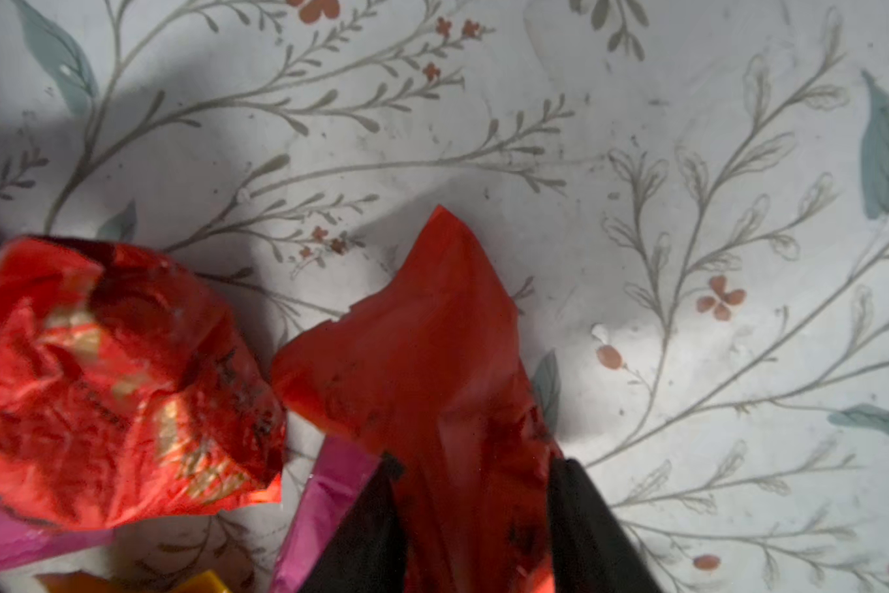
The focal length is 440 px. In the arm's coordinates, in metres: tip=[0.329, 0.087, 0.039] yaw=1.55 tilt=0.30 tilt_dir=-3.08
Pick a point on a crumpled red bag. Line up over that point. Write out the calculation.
Crumpled red bag: pixel (78, 376)
Going straight down, the gripper lands at: (487, 483)
Gap right in the picture ≈ -0.082 m
Gap up in the picture ≈ 0.024 m
Picture right, in the arm's axes = (cos(yaw), sin(yaw)) = (cos(1.55), sin(1.55)) = (0.021, 1.000)
Picture up, in the arm's axes = (-sin(yaw), cos(yaw)) = (-1.000, 0.021)
Move = gap right * picture right + gap up * picture up = -0.082 * (0.021, 1.000) + 0.024 * (-1.000, 0.021) = (-0.026, -0.081) m
Goal = tip + move = (0.329, 0.087) + (-0.026, -0.081) = (0.303, 0.006) m
Distance to move = sqrt((-0.026)^2 + (-0.081)^2) = 0.085 m
Lined up before moving (within 0.02 m)? 0.085 >= 0.02, so no
